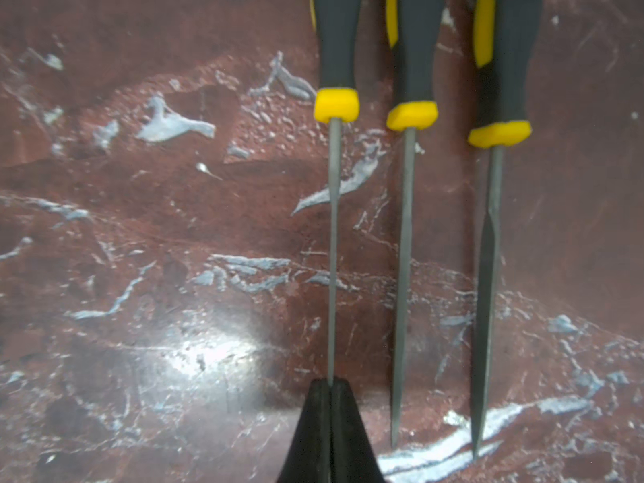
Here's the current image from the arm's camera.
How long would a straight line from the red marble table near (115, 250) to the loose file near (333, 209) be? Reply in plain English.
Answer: Approximately 8 centimetres.
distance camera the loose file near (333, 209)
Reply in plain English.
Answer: 9 centimetres, roughly.
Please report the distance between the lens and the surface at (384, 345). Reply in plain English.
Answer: The camera is 11 centimetres from the surface at (384, 345).
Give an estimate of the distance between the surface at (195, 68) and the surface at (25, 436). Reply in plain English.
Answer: Around 15 centimetres.
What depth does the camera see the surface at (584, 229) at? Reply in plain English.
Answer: 10 centimetres, roughly.
